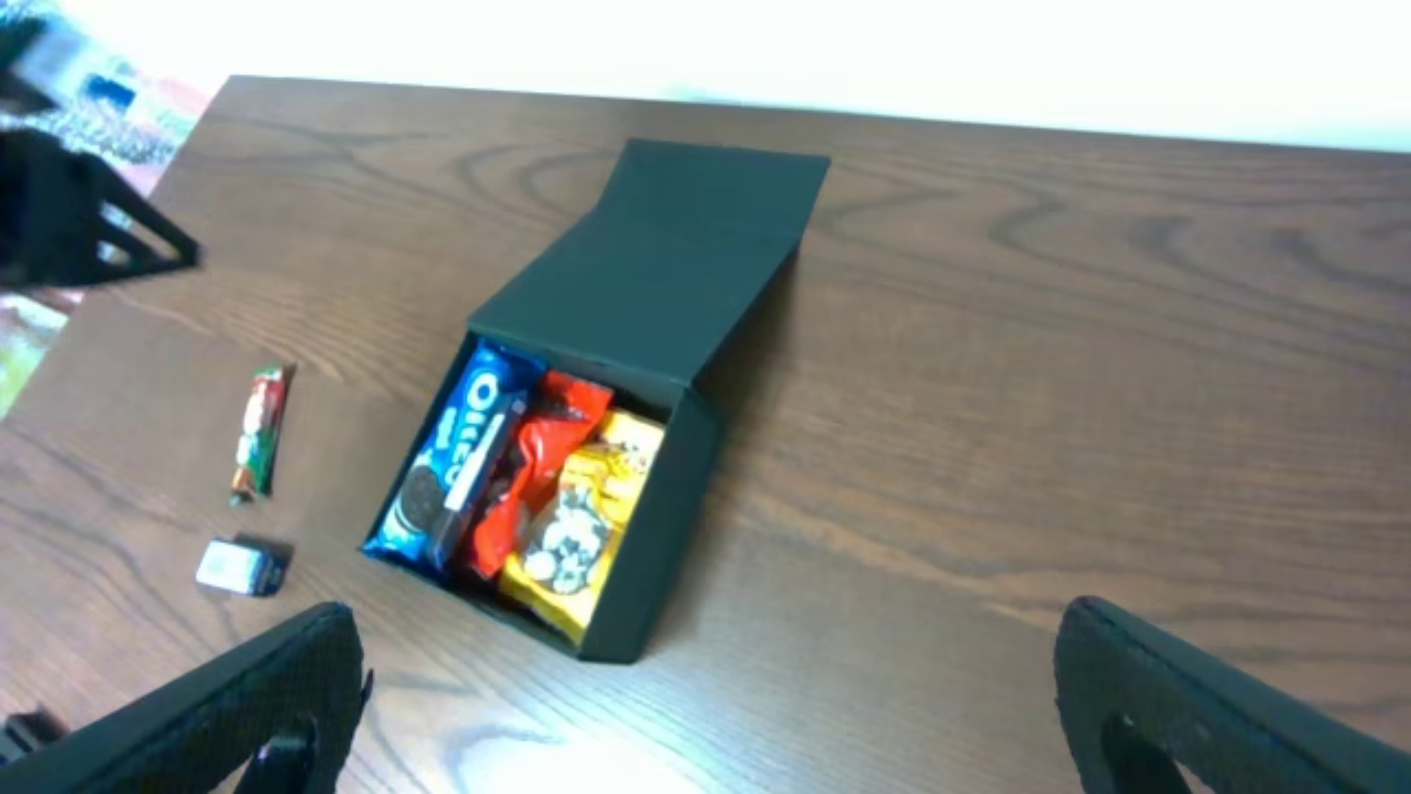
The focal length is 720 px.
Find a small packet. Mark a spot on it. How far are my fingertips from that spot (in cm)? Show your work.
Where the fingertips would meet: pixel (697, 656), depth ≈ 9.5 cm
Small packet: pixel (561, 563), depth ≈ 48.0 cm
Forward = object depth − fingertip depth = 48.0 − 9.5 = 38.5 cm
Right of the fingertips ≈ -9.2 cm
Down from the fingertips ≈ 7.9 cm
Distance = √(forward² + right² + down²) = √(38.5² + (-9.2)² + 7.9²) = 40.4 cm
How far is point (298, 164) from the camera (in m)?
0.855
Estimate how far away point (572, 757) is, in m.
0.479
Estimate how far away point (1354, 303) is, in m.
0.420
